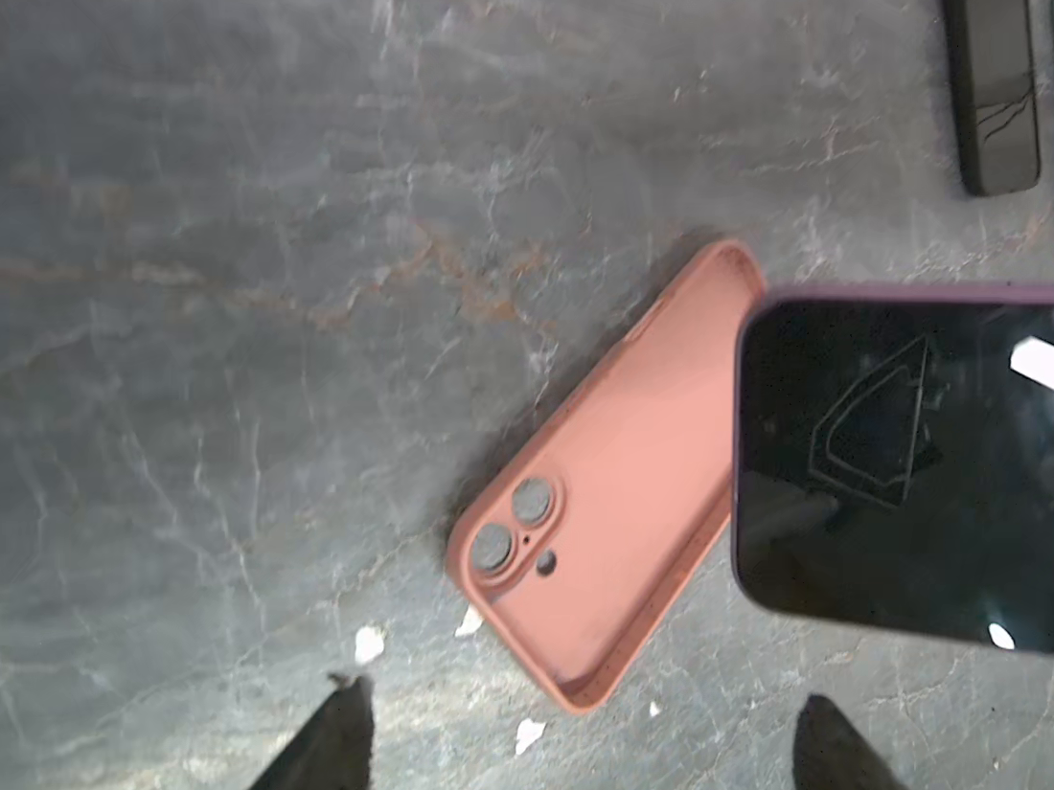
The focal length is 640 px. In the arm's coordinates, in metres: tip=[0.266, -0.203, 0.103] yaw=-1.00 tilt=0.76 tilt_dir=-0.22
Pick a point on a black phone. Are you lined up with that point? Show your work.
Black phone: at (985, 38)
Going straight down, the gripper lands at: (377, 571)
Offset right in the picture ≈ 0.309 m
Offset up in the picture ≈ 0.214 m
Picture right, in the arm's axes = (cos(yaw), sin(yaw)) = (cos(-1.00), sin(-1.00)) = (0.540, -0.841)
Picture up, in the arm's axes = (-sin(yaw), cos(yaw)) = (0.841, 0.540)
Move = offset right × picture right + offset up × picture up = 0.309 × (0.540, -0.841) + 0.214 × (0.841, 0.540) = (0.347, -0.144) m
Goal = tip + move = (0.266, -0.203) + (0.347, -0.144) = (0.613, -0.347) m
Distance to move = √(0.347² + (-0.144)²) = 0.376 m
Lined up (within 0.02 m)? 0.376 ≥ 0.02, so no
